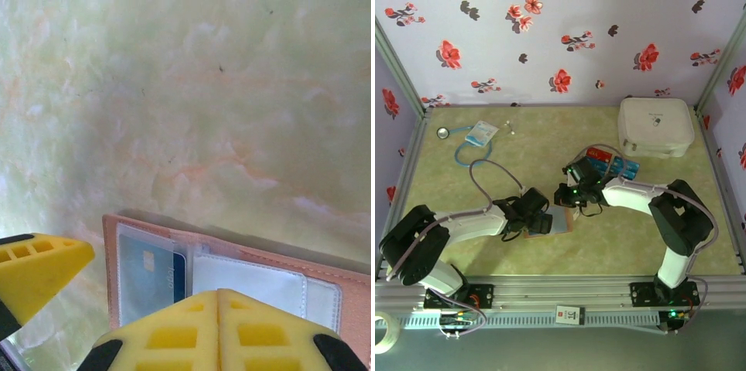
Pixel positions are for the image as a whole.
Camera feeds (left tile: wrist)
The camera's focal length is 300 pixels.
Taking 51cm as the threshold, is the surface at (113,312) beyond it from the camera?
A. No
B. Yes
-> A.
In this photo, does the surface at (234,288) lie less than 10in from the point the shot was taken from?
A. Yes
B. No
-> A.
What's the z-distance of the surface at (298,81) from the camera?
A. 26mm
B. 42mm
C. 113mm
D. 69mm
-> C.
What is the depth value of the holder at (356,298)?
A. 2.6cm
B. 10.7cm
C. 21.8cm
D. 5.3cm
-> B.
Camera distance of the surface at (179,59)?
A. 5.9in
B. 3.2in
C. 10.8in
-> A.
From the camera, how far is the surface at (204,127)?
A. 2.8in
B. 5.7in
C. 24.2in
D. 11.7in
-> B.
